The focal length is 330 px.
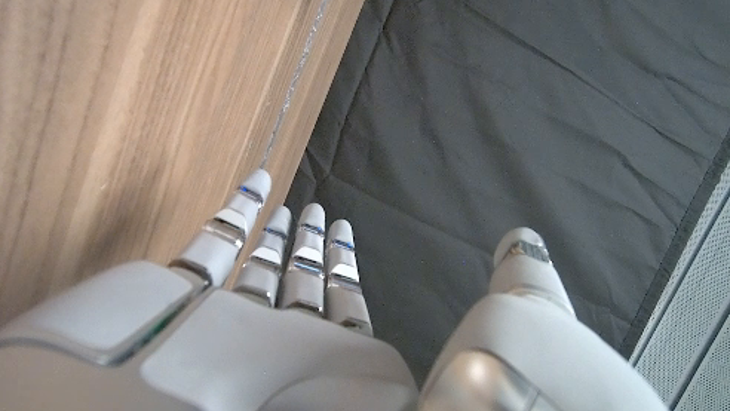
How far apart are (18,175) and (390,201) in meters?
0.594

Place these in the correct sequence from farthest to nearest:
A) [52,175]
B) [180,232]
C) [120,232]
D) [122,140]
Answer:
[180,232], [120,232], [122,140], [52,175]

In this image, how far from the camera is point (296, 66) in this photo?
0.373m

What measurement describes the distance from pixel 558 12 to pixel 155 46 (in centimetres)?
77.9

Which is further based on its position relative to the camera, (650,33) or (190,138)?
(650,33)

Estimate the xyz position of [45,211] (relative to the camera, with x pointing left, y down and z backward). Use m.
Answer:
(0.126, 0.002, -0.122)

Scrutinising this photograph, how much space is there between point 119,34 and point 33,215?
0.073m

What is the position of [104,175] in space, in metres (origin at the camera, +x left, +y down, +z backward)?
(0.121, -0.013, -0.147)

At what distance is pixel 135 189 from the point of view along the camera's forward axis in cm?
17.3

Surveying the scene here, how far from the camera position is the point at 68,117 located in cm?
11.9

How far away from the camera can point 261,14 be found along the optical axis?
0.243 metres

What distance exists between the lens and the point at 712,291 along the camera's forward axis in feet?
4.242

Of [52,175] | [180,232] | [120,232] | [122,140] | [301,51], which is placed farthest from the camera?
[301,51]

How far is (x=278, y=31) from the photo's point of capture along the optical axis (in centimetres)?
28.7

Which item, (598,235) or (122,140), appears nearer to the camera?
(122,140)

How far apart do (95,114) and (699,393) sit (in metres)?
1.795

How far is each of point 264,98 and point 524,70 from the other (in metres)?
0.579

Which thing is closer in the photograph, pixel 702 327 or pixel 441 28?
pixel 441 28

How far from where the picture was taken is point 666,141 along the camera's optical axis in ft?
2.410

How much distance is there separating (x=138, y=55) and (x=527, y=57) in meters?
0.724

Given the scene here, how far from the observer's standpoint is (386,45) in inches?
26.13

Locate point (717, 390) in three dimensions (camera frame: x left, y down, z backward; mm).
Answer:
(-1204, 593, -1174)

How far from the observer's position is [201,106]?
0.208 meters
